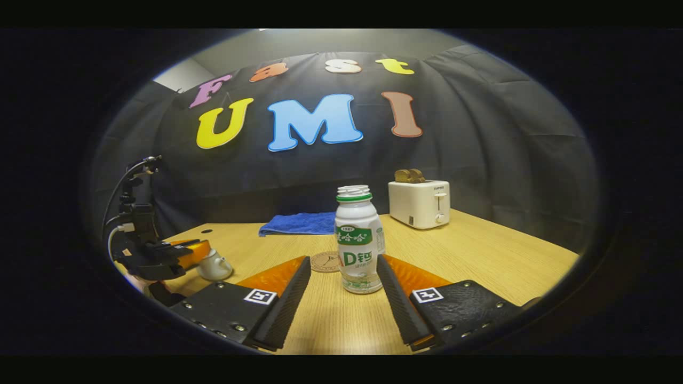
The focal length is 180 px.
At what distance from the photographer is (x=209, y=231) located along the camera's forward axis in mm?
584

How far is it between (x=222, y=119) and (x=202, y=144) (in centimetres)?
15.8

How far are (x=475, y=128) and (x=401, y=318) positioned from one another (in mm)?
933

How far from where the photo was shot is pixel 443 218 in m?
0.41

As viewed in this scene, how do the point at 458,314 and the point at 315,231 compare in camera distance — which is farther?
the point at 315,231

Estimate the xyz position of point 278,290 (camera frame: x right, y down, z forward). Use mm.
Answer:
(-34, 54, 87)

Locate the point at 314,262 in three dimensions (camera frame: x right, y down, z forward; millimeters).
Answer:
(-44, 118, 322)

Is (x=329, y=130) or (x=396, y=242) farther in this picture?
(x=329, y=130)

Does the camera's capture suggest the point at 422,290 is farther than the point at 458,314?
Yes

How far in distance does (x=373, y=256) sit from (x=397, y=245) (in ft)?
0.68

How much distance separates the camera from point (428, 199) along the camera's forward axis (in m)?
0.40

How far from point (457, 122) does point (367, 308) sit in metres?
0.85

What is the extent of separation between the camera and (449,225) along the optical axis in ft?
1.41

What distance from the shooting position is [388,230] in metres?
0.47

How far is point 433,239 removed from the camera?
1.182 ft

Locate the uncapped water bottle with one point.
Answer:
[358, 239]

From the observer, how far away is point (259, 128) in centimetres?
57.4

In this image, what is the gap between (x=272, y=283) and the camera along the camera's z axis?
9.5 centimetres
